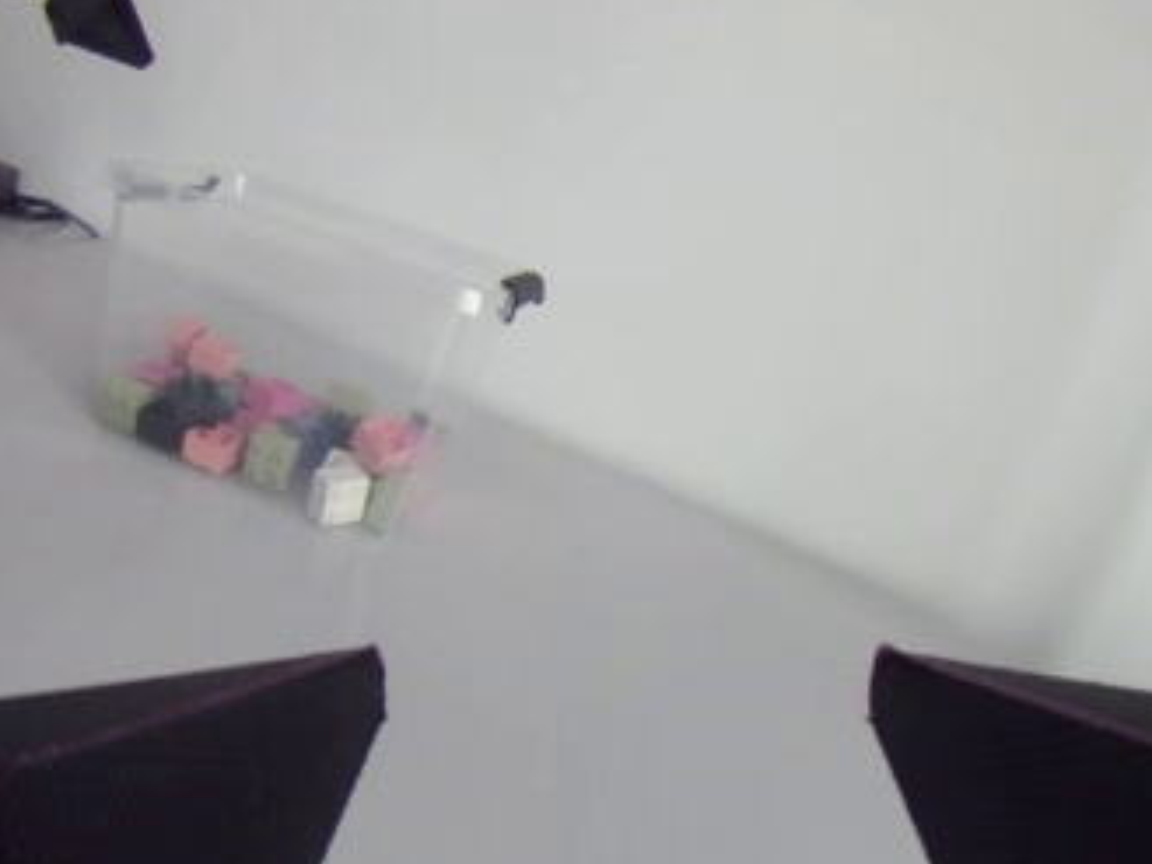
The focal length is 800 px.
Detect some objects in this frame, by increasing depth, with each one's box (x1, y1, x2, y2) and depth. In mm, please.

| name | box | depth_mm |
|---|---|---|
| clear plastic box | [91, 164, 543, 535] | 429 |
| pink cube | [242, 378, 315, 423] | 449 |
| green cube | [98, 374, 154, 437] | 452 |
| pink cube | [350, 416, 420, 476] | 460 |
| pink cube | [182, 423, 245, 476] | 465 |
| green cube | [242, 427, 301, 493] | 465 |
| white cube | [308, 451, 371, 528] | 469 |
| green cube | [364, 472, 410, 532] | 482 |

